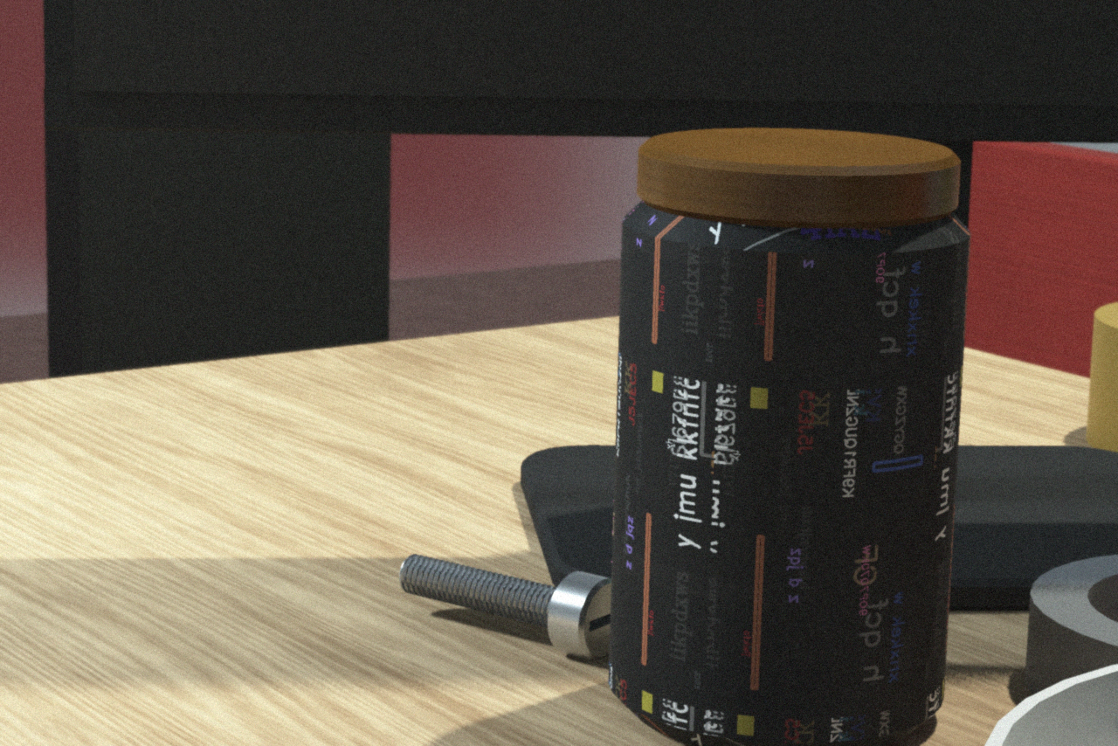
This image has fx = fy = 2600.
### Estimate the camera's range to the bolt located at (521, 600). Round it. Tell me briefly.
28 inches, roughly.

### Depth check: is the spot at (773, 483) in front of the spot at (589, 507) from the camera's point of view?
yes

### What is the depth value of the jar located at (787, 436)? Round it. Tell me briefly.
24 inches or so.

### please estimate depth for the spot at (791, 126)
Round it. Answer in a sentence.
Its depth is about 32 inches.

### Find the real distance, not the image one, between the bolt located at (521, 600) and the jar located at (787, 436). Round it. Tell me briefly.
About 5 inches, straight-line.

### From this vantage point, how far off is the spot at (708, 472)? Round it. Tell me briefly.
Maybe 25 inches.

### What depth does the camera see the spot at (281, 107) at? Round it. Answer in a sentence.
It's about 31 inches away.

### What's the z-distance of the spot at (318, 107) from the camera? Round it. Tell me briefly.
Depth: 31 inches.

